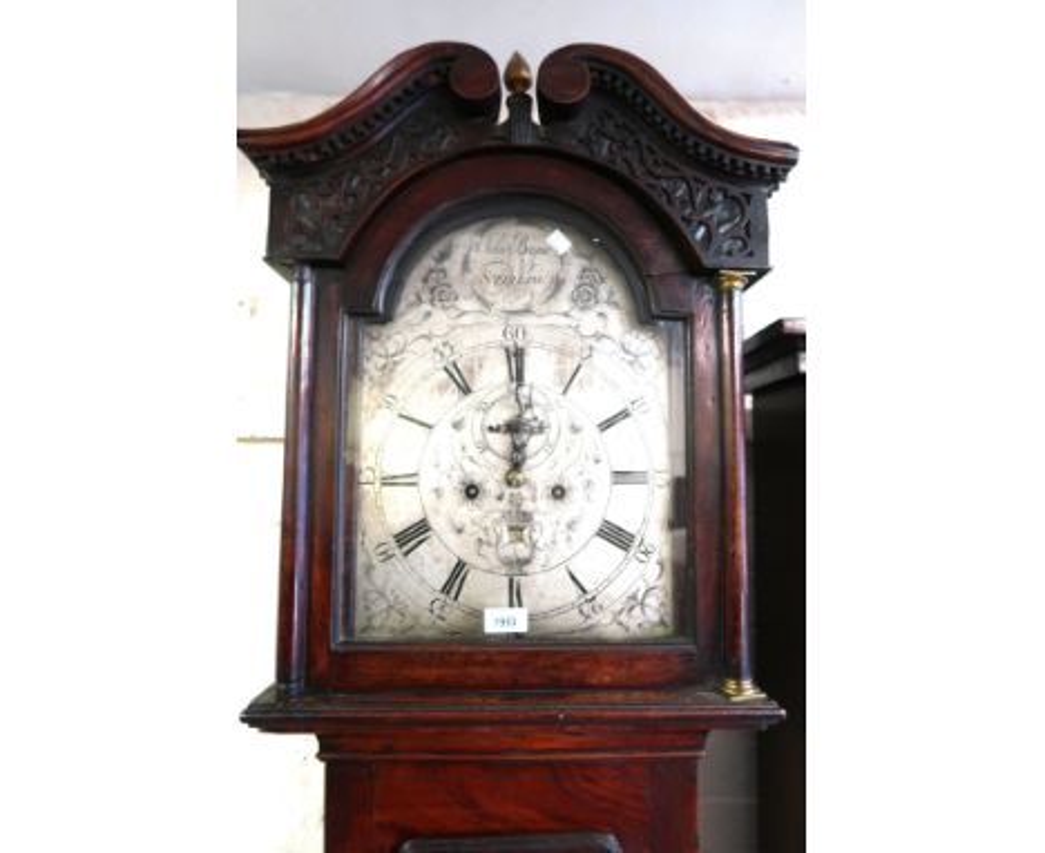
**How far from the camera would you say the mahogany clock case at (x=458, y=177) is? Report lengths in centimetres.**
69.7

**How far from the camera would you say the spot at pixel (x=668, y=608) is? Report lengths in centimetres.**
69.4

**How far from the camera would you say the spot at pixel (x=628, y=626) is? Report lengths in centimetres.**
69.2

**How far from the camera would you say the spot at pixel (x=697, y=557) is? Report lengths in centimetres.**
68.4

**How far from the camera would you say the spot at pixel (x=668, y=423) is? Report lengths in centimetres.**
70.8

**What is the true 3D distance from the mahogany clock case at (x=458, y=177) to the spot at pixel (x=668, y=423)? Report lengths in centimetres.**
30.8

